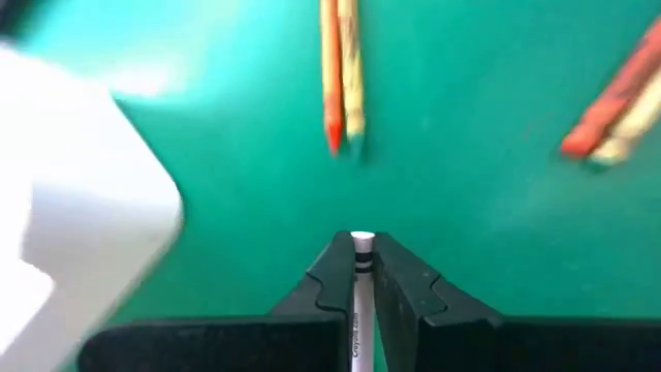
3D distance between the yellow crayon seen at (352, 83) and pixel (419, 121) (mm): 35
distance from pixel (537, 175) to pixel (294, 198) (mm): 106
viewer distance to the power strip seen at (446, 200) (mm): not found
